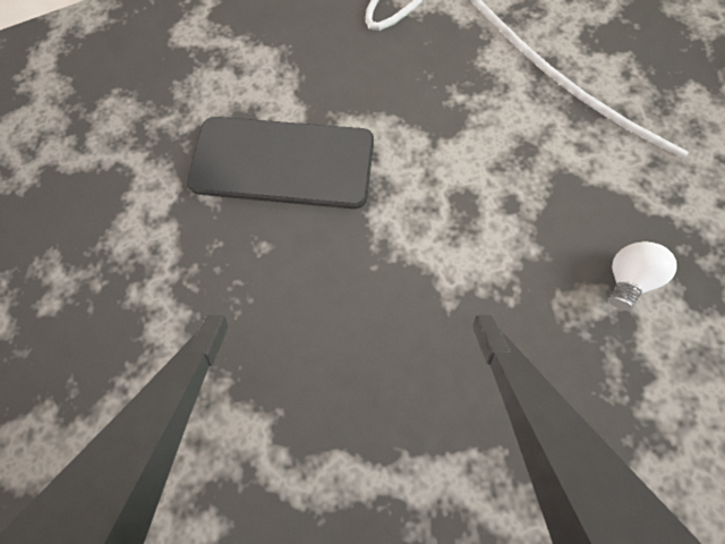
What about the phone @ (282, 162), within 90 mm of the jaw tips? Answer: no
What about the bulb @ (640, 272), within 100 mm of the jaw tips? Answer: no
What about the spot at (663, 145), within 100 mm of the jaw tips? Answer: no
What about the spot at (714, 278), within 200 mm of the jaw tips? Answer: no
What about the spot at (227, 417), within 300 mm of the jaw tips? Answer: yes
